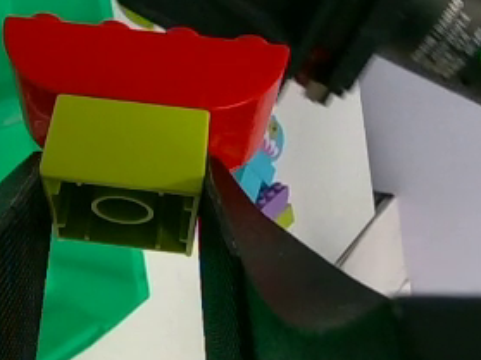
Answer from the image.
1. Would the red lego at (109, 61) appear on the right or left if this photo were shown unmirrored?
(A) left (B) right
A
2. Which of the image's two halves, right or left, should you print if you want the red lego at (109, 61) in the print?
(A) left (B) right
A
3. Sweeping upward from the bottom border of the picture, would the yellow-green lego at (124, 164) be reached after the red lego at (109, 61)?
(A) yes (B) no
B
